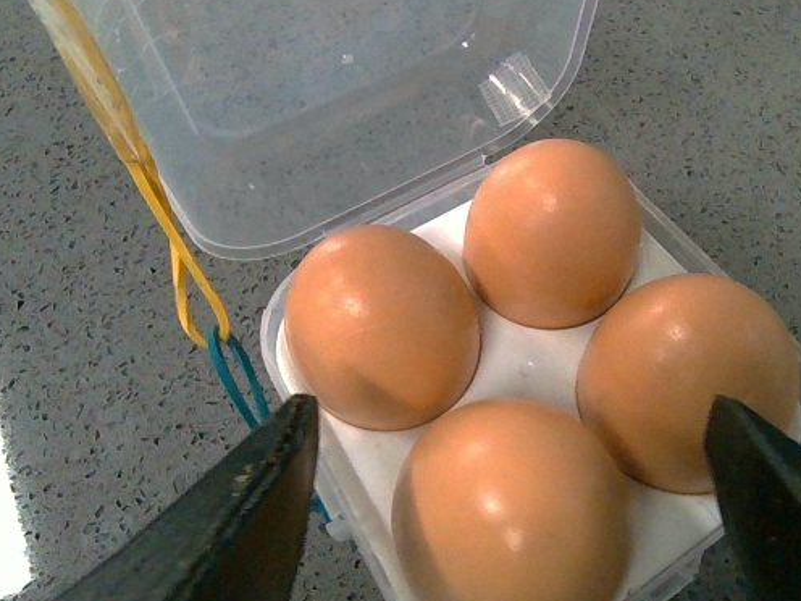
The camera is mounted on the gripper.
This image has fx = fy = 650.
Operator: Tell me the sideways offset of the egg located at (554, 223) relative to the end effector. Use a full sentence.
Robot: The lateral offset of the egg located at (554, 223) from the gripper fingertips is 1.4 centimeters right.
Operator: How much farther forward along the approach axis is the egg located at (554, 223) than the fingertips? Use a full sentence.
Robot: Depth-wise, along the approach, the egg located at (554, 223) lies in front of the fingers by 4.7 centimeters.
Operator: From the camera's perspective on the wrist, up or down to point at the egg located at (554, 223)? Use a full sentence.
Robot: In image space, the end effector points at the egg located at (554, 223) after moving up.
